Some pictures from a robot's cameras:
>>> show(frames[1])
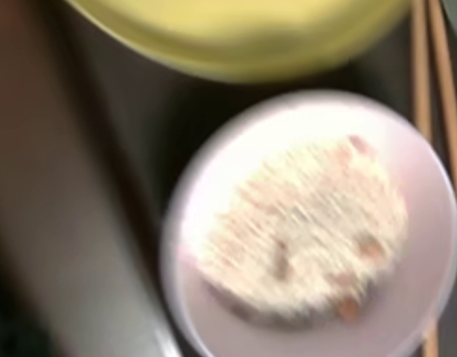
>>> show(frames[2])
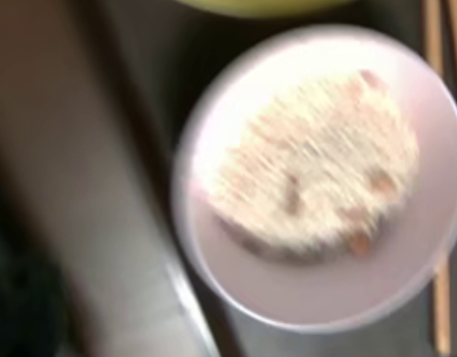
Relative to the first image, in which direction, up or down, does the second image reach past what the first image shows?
down
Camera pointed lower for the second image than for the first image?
yes
